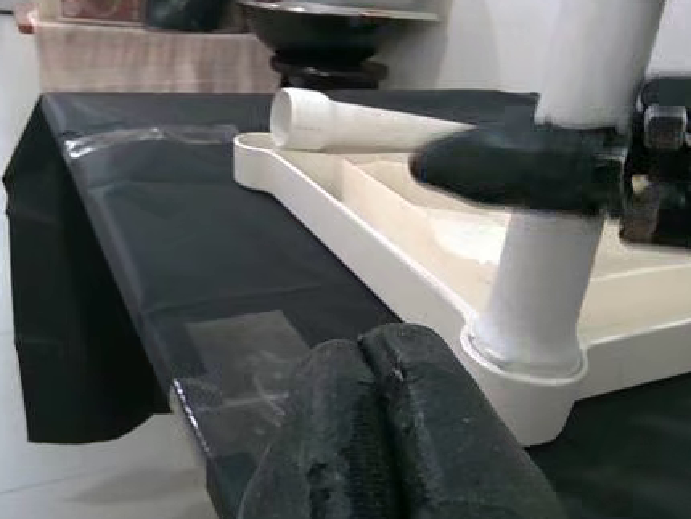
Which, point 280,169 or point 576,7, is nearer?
point 576,7

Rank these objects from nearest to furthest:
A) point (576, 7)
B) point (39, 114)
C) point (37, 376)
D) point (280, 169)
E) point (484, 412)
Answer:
point (484, 412) < point (576, 7) < point (280, 169) < point (39, 114) < point (37, 376)

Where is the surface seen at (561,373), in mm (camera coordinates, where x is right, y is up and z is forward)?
(90, -48, 272)

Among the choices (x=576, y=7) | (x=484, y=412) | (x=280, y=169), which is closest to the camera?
(x=484, y=412)

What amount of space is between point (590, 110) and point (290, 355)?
0.182 metres

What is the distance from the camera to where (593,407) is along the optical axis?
31.4 centimetres

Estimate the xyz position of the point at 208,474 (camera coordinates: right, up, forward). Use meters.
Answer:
(-0.055, -0.088, 0.262)

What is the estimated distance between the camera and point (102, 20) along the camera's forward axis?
55.72 inches

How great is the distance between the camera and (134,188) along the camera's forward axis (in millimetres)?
523

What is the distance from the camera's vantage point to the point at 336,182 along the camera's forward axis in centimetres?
53.2

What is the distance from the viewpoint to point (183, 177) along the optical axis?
558mm

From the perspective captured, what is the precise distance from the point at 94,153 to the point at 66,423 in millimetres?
543

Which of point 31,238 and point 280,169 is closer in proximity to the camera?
point 280,169

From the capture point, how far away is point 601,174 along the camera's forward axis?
0.230 metres

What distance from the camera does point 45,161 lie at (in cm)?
80.5

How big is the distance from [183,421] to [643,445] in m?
0.205

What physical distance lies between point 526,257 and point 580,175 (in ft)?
0.142

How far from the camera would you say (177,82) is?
4.926ft

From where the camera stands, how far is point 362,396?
0.245 ft

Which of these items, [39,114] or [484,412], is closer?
[484,412]

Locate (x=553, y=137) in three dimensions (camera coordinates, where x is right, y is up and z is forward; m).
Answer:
(0.074, 0.043, 0.235)

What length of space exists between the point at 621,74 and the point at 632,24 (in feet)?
0.052
